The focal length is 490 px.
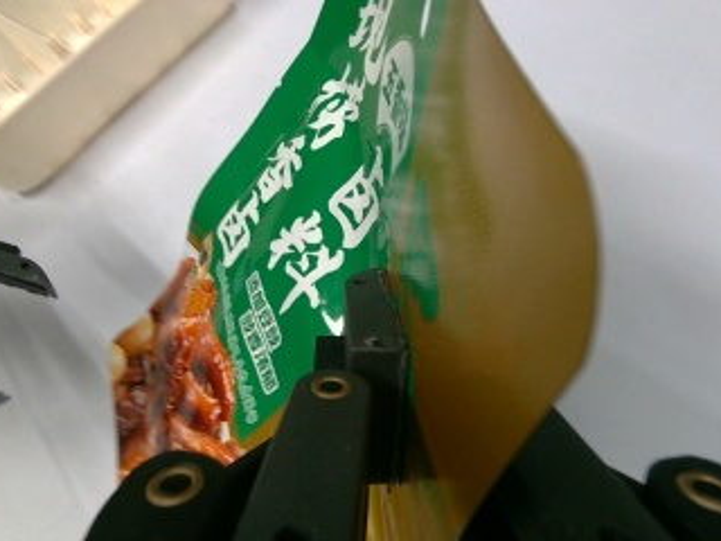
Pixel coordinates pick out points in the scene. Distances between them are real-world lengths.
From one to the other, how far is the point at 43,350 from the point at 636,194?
29.1cm

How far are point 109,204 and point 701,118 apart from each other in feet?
1.00

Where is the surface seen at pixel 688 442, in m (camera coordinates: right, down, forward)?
(0.103, 0.054, 0.158)

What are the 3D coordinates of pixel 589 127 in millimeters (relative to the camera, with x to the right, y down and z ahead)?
(100, -63, 218)

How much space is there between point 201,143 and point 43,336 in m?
0.14

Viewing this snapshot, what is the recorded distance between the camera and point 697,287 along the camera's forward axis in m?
0.18

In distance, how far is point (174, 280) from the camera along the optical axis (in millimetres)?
243

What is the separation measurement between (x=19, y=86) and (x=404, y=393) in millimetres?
441

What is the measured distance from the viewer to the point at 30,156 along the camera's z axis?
29.3 centimetres

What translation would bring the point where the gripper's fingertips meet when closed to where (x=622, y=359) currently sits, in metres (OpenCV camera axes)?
(0.087, 0.022, 0.060)

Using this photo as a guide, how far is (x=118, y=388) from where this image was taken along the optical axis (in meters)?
0.22

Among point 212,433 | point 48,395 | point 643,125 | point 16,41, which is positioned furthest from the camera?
point 16,41

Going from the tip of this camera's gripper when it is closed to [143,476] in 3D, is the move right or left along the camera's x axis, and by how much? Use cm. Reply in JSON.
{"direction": "left", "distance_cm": 2.9}

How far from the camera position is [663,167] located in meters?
0.20

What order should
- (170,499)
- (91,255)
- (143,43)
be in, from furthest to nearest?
(143,43) > (91,255) > (170,499)

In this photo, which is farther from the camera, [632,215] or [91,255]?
[91,255]

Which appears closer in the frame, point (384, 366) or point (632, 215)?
point (384, 366)

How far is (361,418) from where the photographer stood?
65 mm

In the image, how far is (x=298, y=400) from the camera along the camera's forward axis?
0.222 feet

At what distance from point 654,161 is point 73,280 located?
0.29 metres

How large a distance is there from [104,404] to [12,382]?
0.07m

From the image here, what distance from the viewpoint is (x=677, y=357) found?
170 millimetres

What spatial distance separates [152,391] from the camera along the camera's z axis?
0.21m

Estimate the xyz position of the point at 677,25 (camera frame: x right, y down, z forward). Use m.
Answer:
(0.144, -0.112, 0.229)

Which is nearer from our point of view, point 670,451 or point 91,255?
point 670,451

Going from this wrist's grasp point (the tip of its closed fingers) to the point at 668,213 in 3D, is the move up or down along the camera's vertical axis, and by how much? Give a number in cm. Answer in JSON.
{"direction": "up", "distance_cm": 3.1}

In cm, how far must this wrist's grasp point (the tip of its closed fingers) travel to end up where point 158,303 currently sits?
16.4
